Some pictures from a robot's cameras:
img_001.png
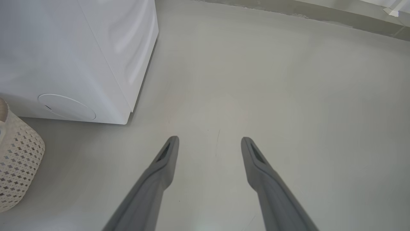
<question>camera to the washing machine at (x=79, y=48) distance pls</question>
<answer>From the viewpoint of this photo, the washing machine at (x=79, y=48) is 202 mm away.</answer>
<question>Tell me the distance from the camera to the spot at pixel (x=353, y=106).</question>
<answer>The spot at pixel (x=353, y=106) appears at a camera distance of 486 mm.</answer>
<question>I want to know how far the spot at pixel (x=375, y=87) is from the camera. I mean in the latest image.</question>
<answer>Relative to the camera, the spot at pixel (x=375, y=87) sits at a depth of 545 mm.</answer>
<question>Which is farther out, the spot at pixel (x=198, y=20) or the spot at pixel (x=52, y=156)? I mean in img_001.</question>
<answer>Depth comparison of the spot at pixel (x=198, y=20) and the spot at pixel (x=52, y=156): the farther is the spot at pixel (x=198, y=20).</answer>
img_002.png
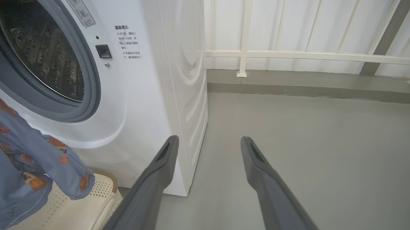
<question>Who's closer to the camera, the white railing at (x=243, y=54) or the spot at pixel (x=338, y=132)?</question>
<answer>Comparing the white railing at (x=243, y=54) and the spot at pixel (x=338, y=132), the smaller distance from the camera belongs to the spot at pixel (x=338, y=132).</answer>
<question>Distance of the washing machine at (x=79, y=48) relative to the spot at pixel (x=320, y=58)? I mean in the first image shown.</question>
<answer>The direct distance between the spot at pixel (x=320, y=58) and the washing machine at (x=79, y=48) works out to 750 mm.</answer>
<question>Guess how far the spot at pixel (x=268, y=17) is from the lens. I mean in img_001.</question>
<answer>Along the camera's viewing axis, the spot at pixel (x=268, y=17) is 724 mm out.</answer>
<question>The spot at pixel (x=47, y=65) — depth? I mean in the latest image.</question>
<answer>The distance between the camera and the spot at pixel (x=47, y=65) comes out to 455 mm.</answer>
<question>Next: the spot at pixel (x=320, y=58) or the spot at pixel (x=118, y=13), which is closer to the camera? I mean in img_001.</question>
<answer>In the comparison between the spot at pixel (x=320, y=58) and the spot at pixel (x=118, y=13), the closer to the camera is the spot at pixel (x=118, y=13).</answer>
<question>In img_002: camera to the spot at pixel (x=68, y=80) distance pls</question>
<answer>The depth of the spot at pixel (x=68, y=80) is 503 mm.</answer>
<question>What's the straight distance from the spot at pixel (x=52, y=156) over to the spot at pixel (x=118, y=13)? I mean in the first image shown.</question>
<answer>distance from the spot at pixel (x=52, y=156) to the spot at pixel (x=118, y=13) is roughly 346 mm</answer>
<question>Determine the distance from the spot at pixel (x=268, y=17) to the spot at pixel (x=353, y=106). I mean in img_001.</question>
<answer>The distance from the spot at pixel (x=268, y=17) to the spot at pixel (x=353, y=106) is 526 mm.</answer>
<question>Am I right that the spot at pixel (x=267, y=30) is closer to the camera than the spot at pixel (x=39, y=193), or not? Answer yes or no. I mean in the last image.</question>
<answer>No.</answer>
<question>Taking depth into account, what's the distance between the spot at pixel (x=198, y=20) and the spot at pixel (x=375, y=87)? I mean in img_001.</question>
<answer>In the real scene, the spot at pixel (x=198, y=20) and the spot at pixel (x=375, y=87) are separated by 734 mm, point to point.</answer>
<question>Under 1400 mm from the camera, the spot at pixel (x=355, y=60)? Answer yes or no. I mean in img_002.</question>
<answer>Yes.</answer>
